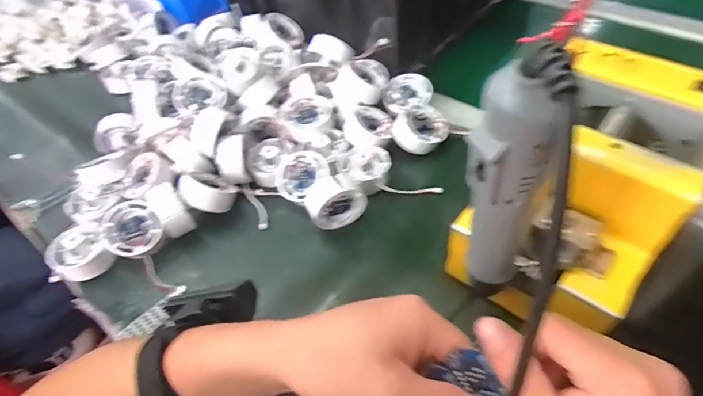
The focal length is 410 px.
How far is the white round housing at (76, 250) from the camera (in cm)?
41.3
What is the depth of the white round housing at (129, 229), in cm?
41.4
